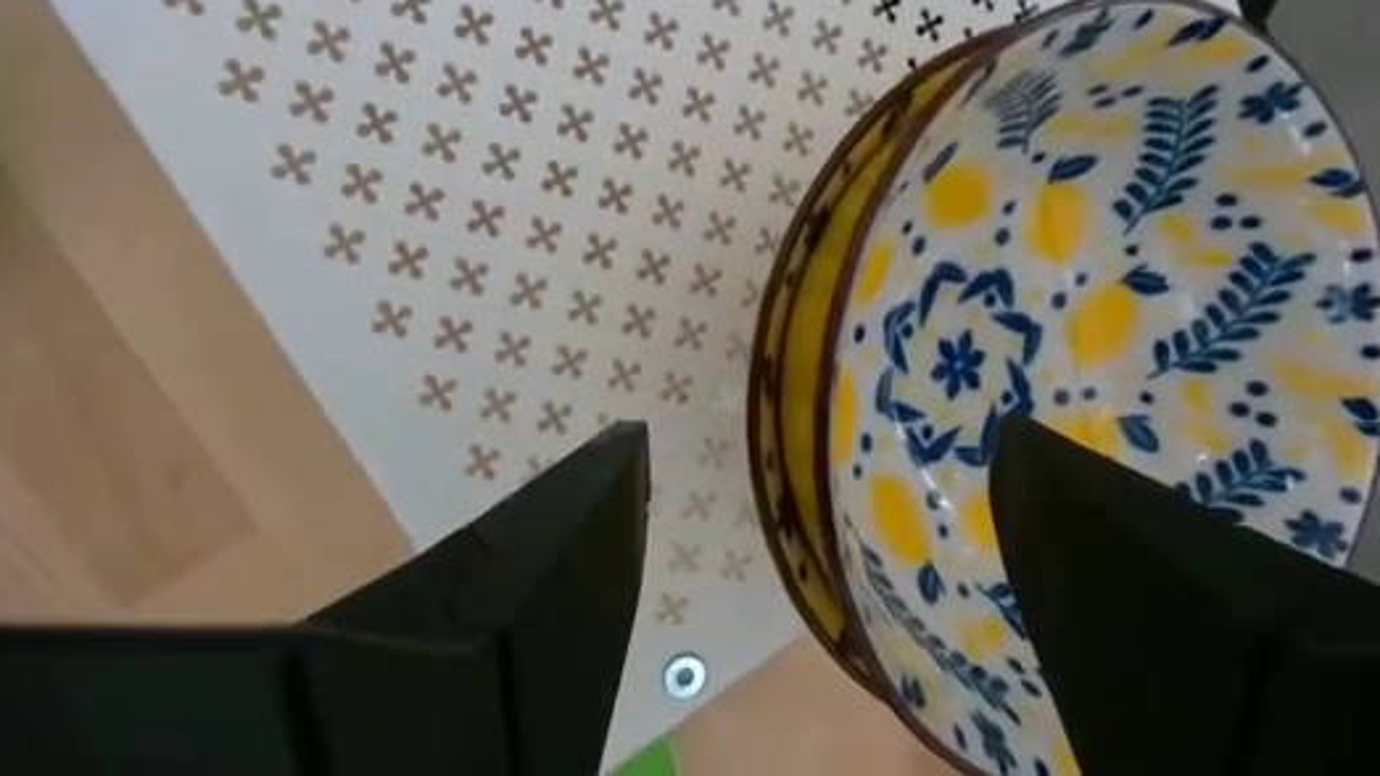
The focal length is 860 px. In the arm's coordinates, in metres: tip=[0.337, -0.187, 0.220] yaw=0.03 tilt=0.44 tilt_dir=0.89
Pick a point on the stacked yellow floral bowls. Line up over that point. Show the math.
Stacked yellow floral bowls: at (1083, 357)
Going straight down, the gripper lands at: (770, 428)
Gap right in the image ≈ 0.068 m
Gap up in the image ≈ 0.007 m
Image right, in the arm's axes = (cos(yaw), sin(yaw)) = (cos(0.03), sin(0.03)) = (1.000, 0.030)
Image up, in the arm's axes = (-sin(yaw), cos(yaw)) = (-0.030, 1.000)
Move = gap right × image right + gap up × image up = 0.068 × (1.000, 0.030) + 0.007 × (-0.030, 1.000) = (0.068, 0.009) m
New position = tip + move = (0.337, -0.187) + (0.068, 0.009) = (0.405, -0.178) m
Length of the move = √(0.068² + 0.009²) = 0.069 m
Lined up before moving (within 0.02 m)? 0.069 ≥ 0.02, so no
